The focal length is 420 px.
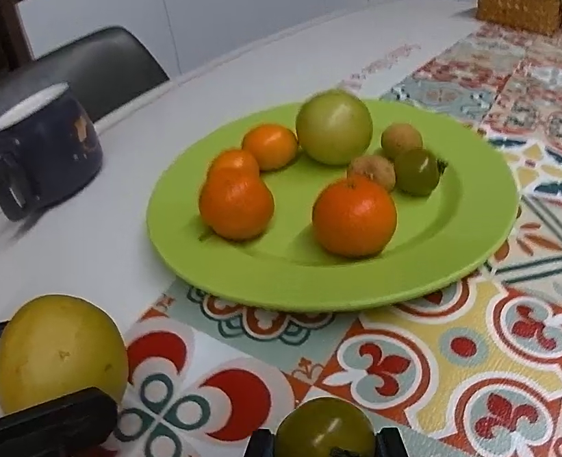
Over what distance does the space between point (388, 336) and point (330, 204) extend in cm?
6.7

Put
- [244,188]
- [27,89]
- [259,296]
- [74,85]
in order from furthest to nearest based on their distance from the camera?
[74,85]
[27,89]
[244,188]
[259,296]

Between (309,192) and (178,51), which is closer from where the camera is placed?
(309,192)

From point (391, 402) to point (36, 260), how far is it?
260 mm

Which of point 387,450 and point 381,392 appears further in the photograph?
point 381,392

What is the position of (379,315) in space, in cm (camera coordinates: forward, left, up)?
(18.5, -4.5, -3.9)

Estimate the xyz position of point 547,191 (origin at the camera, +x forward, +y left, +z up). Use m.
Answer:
(0.245, -0.176, 0.034)

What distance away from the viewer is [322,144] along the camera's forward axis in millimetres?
261

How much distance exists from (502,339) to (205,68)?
1.725ft

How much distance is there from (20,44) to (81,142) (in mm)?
731

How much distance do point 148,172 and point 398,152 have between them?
19.5 centimetres

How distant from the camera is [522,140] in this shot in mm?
301

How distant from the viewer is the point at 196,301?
211 millimetres

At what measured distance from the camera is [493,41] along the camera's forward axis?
0.568 meters

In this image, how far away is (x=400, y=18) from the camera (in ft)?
2.343

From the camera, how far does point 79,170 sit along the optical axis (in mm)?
328

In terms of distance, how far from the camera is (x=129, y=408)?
167 millimetres

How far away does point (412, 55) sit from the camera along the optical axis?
501 mm

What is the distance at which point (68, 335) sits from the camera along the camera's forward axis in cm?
11.2

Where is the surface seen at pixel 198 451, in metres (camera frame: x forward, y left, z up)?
(0.146, 0.034, -0.085)

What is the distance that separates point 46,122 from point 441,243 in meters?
0.296

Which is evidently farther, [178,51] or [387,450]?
[178,51]

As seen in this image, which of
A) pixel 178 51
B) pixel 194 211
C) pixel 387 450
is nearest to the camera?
pixel 387 450
